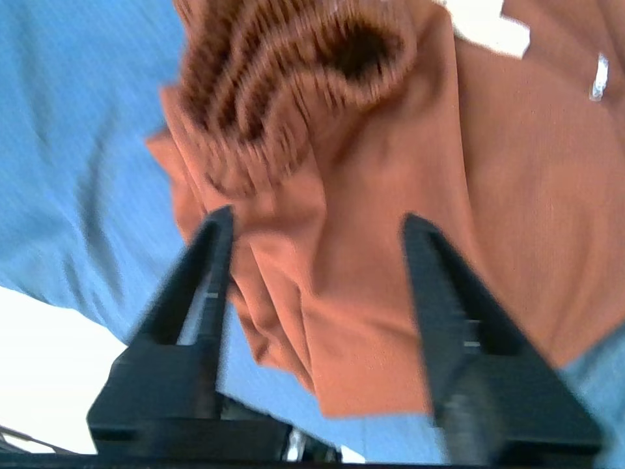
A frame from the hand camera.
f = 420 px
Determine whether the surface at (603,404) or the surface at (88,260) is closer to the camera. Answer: the surface at (603,404)
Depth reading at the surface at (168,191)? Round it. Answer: 30 cm
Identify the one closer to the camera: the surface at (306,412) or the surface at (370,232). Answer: the surface at (370,232)
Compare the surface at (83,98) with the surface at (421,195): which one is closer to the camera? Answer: the surface at (421,195)
